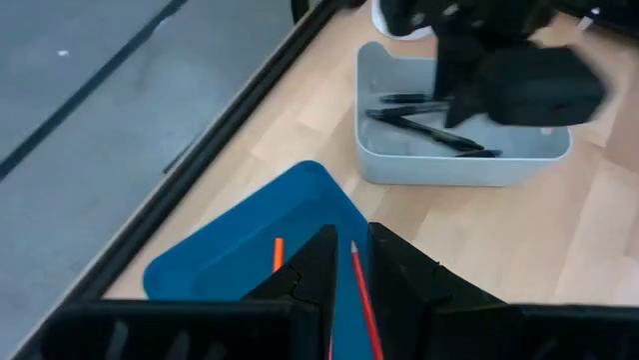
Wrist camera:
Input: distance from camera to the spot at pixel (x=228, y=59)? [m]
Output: The spot at pixel (x=228, y=59) has a depth from the camera of 1.58 metres.
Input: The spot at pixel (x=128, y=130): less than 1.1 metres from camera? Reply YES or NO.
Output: NO
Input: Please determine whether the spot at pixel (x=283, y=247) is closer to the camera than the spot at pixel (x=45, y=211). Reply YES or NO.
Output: YES
